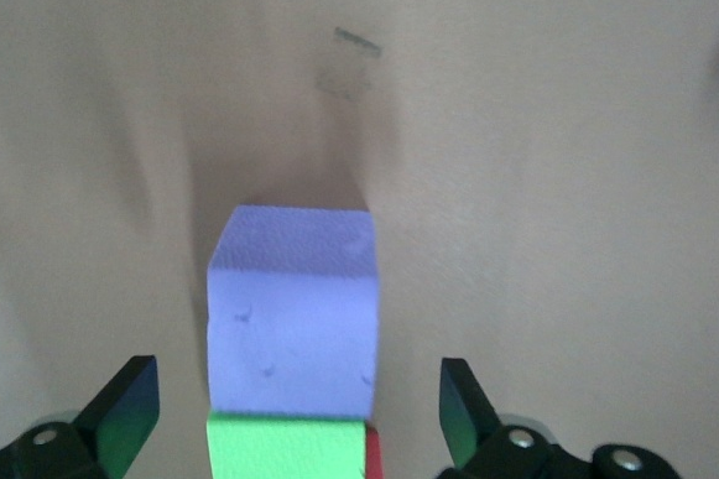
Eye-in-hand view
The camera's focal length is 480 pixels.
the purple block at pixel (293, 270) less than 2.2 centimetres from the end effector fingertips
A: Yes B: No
B: No

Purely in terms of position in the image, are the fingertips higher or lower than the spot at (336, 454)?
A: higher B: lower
A: higher

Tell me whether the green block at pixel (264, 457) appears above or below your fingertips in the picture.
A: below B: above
A: below

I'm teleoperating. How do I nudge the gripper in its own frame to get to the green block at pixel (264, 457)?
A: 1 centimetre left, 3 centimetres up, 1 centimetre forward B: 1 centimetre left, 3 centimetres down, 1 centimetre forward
B: 1 centimetre left, 3 centimetres down, 1 centimetre forward

